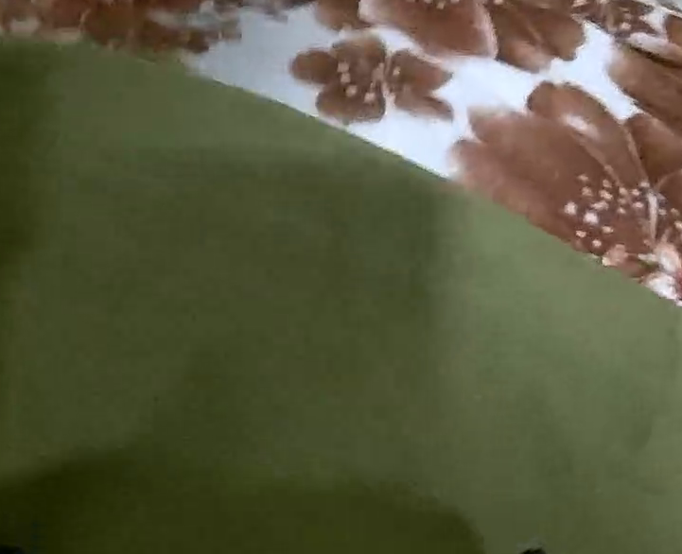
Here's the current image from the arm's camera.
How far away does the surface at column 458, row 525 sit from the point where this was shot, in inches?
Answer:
4.9
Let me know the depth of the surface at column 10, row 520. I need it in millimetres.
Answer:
101
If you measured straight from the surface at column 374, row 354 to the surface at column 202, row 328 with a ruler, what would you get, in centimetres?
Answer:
4.1
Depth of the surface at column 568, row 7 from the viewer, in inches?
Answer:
13.5
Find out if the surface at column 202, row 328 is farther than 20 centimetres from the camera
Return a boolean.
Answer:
False
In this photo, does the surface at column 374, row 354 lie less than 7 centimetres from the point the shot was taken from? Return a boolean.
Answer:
False
